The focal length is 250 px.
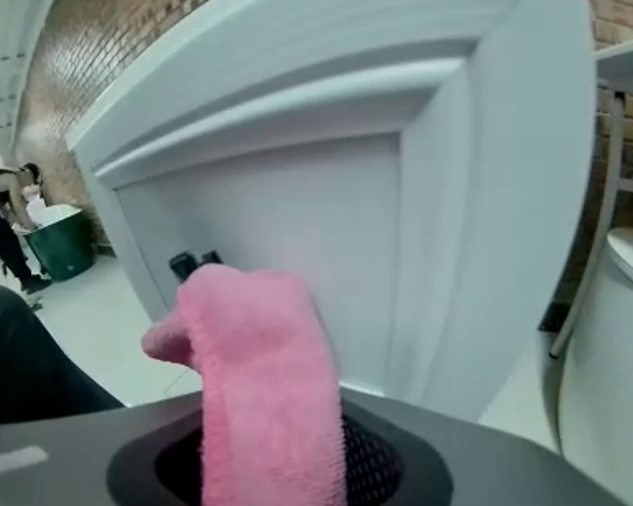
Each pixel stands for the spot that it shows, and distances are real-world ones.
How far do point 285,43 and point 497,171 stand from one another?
0.255 m

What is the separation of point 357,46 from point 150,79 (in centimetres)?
31.4

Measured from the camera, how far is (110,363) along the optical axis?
82.8cm

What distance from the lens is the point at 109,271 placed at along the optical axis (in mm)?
1591

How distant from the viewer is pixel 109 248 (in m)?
1.836

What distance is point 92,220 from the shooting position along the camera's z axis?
1.795m

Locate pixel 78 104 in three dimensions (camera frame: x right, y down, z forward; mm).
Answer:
(-1690, -1131, 1175)

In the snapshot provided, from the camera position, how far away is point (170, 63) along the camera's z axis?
0.269 meters

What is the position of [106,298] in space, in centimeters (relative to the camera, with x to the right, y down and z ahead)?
(-137.3, 28.8, 127.1)

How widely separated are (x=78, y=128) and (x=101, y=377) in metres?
0.990

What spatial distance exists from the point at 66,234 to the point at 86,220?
1.032ft

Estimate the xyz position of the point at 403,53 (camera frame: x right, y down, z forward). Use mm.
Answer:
(85, -186, 195)

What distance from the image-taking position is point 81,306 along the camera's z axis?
1.197m

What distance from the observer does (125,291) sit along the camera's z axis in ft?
4.339

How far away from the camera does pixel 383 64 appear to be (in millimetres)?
207

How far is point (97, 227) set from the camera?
1.787 m
